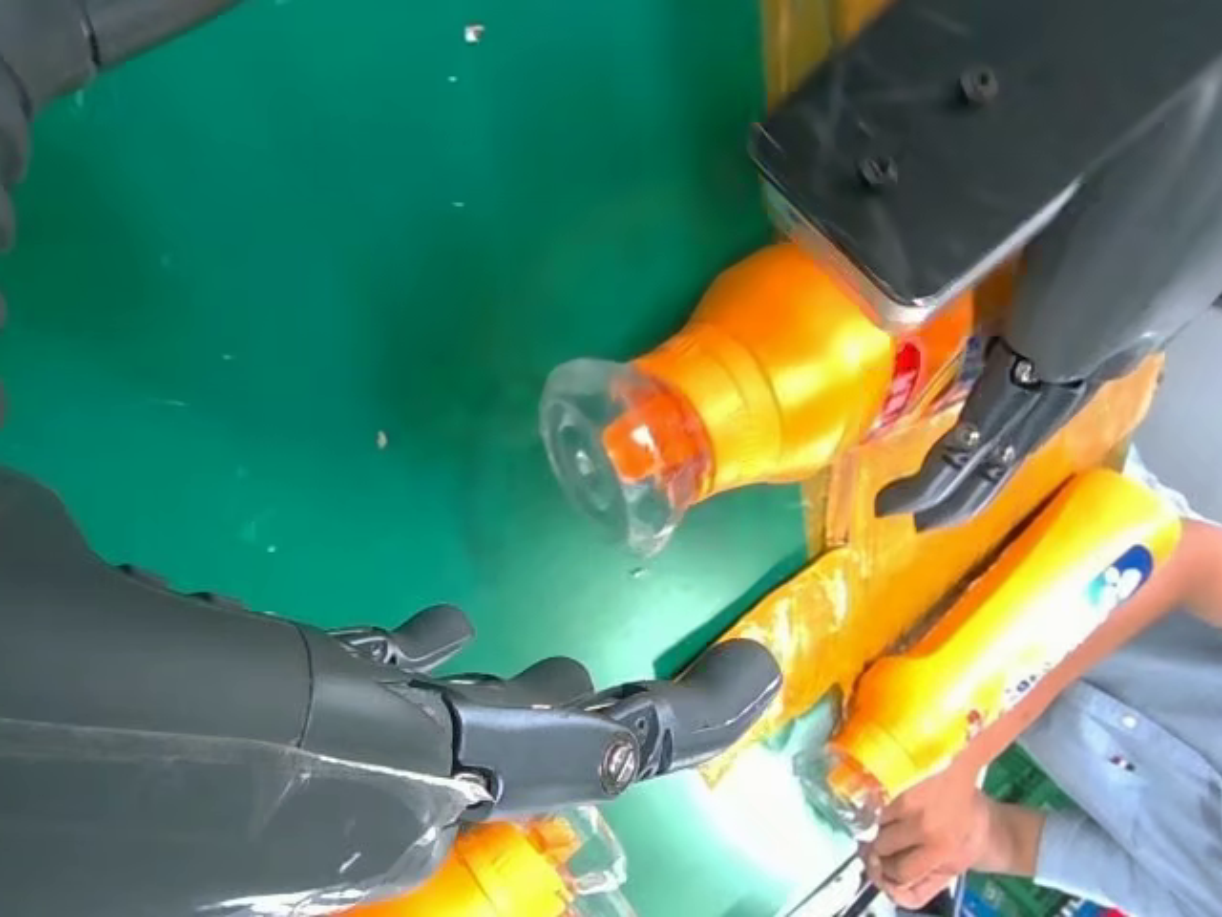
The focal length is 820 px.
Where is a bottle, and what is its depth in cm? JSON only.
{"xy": [1005, 640], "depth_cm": 47.2}
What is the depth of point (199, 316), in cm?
20.0
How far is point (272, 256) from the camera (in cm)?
20.3
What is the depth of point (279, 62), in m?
0.184
